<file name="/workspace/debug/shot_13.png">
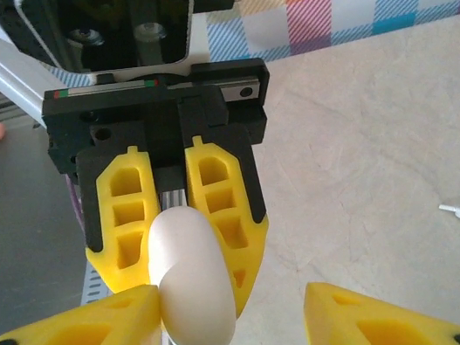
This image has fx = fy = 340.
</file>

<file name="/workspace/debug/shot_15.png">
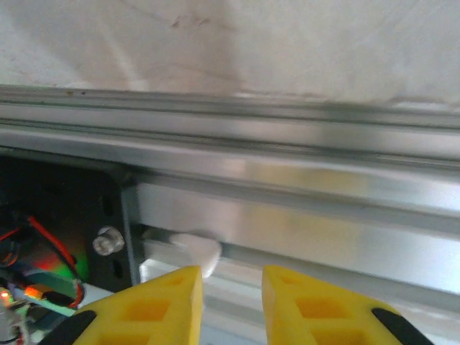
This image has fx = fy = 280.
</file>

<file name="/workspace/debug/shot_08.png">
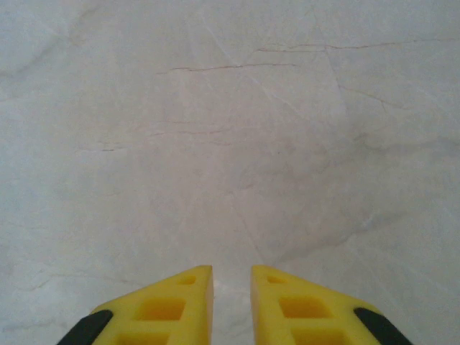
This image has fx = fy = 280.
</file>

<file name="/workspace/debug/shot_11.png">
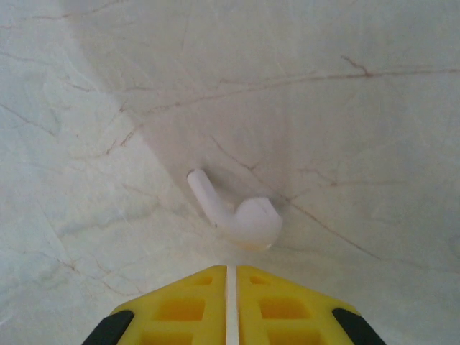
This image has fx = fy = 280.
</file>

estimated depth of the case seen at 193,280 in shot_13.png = 89 millimeters
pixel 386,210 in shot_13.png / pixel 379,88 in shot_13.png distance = 234 millimeters
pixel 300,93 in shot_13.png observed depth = 613 millimeters
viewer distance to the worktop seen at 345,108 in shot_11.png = 72 millimeters
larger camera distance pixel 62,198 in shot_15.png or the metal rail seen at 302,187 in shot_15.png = Pixel 62,198 in shot_15.png
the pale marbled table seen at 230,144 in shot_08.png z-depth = 138 millimeters
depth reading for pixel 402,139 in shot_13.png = 511 millimeters
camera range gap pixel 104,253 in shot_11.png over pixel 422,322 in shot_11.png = 44 millimeters
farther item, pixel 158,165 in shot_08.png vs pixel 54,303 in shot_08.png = Pixel 54,303 in shot_08.png
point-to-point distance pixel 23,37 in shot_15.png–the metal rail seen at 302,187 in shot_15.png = 139 millimeters
